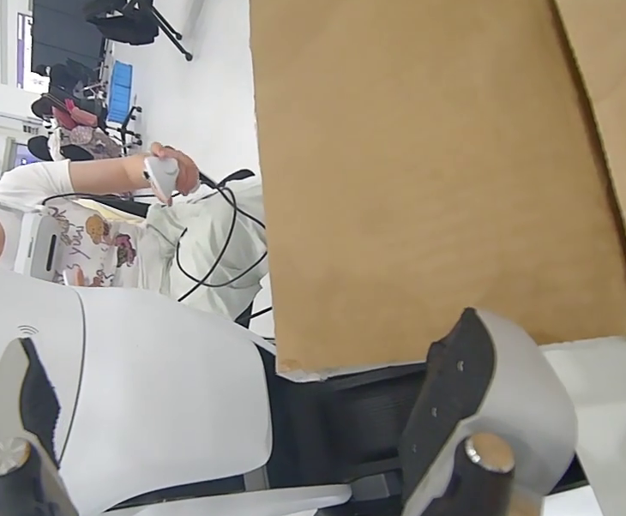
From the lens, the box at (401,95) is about 16 centimetres away.
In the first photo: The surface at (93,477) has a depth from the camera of 25 centimetres.
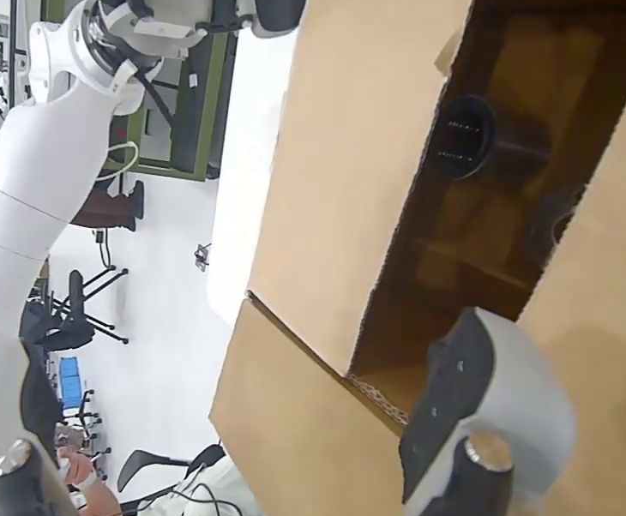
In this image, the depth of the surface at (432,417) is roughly 9 centimetres.
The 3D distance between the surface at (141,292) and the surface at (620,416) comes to 297 centimetres.
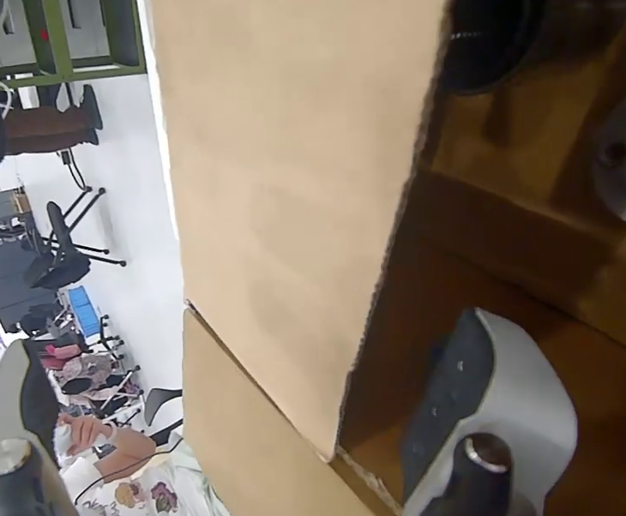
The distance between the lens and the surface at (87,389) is 353 centimetres.
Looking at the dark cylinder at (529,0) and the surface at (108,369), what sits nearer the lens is the dark cylinder at (529,0).
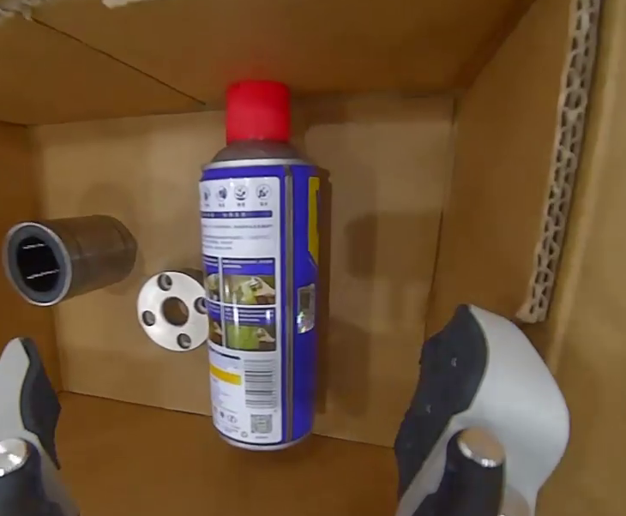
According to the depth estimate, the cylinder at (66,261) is 21 centimetres from the camera.
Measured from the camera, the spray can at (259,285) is 20 centimetres away.
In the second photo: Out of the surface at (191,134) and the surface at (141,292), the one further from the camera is the surface at (141,292).
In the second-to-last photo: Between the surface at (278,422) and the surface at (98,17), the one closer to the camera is the surface at (278,422).
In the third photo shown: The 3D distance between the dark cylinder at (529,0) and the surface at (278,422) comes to 18 centimetres.
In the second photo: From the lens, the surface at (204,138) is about 168 centimetres away.
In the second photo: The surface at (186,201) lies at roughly 223 centimetres from the camera.
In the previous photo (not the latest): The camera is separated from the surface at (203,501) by 90 centimetres.
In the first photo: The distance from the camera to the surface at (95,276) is 91 centimetres.
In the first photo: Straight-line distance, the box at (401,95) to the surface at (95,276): 93 centimetres.
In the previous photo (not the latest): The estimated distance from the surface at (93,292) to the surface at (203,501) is 386 centimetres.
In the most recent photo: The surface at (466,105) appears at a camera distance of 22 centimetres.
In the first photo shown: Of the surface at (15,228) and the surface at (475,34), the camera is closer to the surface at (475,34).
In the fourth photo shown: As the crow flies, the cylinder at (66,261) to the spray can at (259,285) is 11 centimetres.
